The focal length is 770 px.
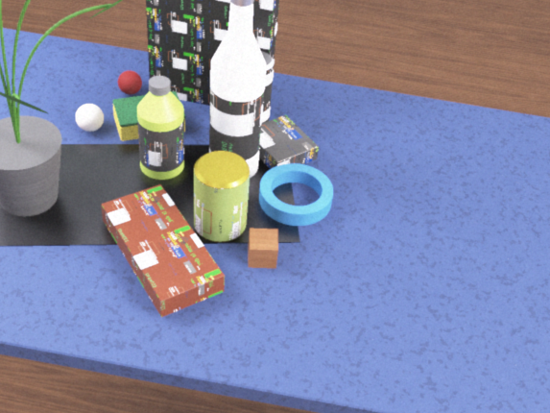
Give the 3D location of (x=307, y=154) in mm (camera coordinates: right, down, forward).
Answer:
(51, -81, 1197)

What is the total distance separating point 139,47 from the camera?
2857 millimetres

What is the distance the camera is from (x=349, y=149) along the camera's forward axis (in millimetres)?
1247

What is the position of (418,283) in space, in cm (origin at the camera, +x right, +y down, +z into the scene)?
(19.6, 10.6, 105.4)

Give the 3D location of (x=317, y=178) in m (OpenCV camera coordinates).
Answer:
(0.063, -0.042, 1.153)

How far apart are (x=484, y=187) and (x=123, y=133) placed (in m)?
0.571

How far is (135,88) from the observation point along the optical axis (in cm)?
128.5

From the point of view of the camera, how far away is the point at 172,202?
3.544ft

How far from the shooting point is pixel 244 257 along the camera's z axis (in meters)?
1.064

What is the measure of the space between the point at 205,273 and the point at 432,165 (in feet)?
1.458

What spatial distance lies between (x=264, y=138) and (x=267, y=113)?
4.9cm

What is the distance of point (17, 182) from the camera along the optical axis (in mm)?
1025

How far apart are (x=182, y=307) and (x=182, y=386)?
0.102m

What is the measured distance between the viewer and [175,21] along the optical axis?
1.200 m

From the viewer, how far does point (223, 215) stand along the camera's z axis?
3.406 ft

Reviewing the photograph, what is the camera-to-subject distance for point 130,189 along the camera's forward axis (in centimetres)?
114.0
